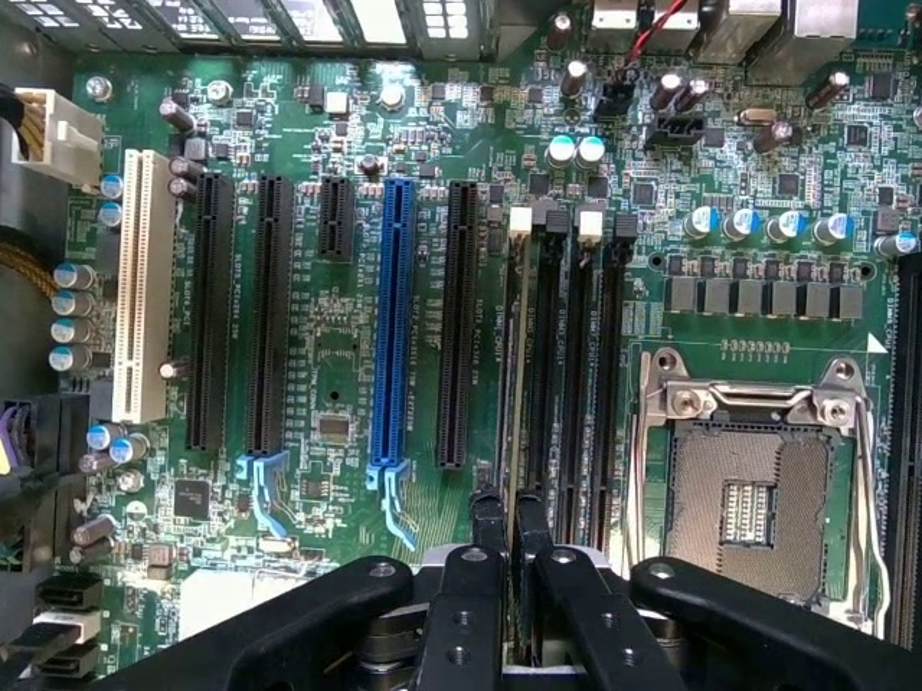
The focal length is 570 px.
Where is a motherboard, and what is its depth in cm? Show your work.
Pixel: (434, 281)
Endpoints: (53, 365), (898, 323)
Size in pixels = √((898 − 53)² + (365 − 323)²) = 846 px
Physical size ≈ 27.1 cm
Depth = focal length × physical size / size in pixels = 570 × 27.1 / 846 = 18.3 cm
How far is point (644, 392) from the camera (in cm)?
17.9
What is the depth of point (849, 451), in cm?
17.8
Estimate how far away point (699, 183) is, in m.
0.181
